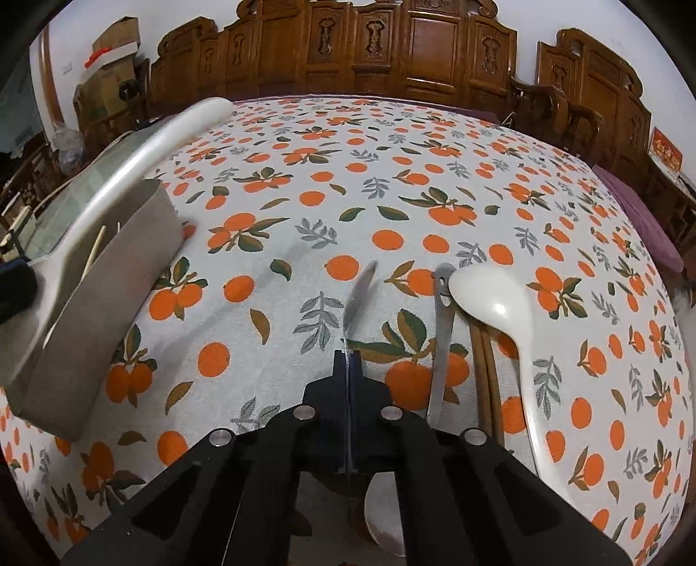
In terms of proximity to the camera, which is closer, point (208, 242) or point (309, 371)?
point (309, 371)

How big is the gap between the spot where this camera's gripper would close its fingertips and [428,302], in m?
0.061

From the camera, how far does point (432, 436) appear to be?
0.066 meters

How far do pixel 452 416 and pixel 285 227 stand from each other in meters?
0.167

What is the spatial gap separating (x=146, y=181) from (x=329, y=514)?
0.254 meters

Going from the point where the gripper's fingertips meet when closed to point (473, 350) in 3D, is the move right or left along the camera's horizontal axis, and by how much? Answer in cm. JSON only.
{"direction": "right", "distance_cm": 6.8}

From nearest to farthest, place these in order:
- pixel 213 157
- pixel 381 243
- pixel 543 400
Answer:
pixel 543 400
pixel 381 243
pixel 213 157

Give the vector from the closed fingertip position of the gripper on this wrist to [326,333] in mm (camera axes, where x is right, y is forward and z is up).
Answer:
(-12, 12, 15)

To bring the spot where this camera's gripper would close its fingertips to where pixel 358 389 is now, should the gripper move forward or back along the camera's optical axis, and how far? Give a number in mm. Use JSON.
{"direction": "back", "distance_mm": 34}

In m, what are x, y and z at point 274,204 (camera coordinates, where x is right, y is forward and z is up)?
(-0.061, 0.213, 0.076)

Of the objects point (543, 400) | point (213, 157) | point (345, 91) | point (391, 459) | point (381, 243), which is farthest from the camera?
point (345, 91)

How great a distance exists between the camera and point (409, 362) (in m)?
0.130

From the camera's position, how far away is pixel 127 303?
0.138 meters

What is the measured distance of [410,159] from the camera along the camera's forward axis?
10.36 inches

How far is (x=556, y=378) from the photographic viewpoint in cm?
11.7

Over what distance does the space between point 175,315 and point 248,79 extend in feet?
4.616

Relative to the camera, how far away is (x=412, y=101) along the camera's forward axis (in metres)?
0.833

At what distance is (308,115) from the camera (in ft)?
1.243

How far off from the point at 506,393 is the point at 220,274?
190 mm

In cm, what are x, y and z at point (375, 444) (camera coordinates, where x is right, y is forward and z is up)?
(0.8, 6.9, -4.4)

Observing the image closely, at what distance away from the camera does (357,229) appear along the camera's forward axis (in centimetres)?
19.0

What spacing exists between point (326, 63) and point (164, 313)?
4.054 ft

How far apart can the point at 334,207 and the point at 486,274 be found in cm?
12.6

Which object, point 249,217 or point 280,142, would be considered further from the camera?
point 280,142

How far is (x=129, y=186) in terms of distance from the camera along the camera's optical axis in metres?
0.067

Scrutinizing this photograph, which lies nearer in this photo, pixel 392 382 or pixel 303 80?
pixel 392 382

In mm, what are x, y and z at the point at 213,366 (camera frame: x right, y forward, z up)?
(-72, 129, -39)
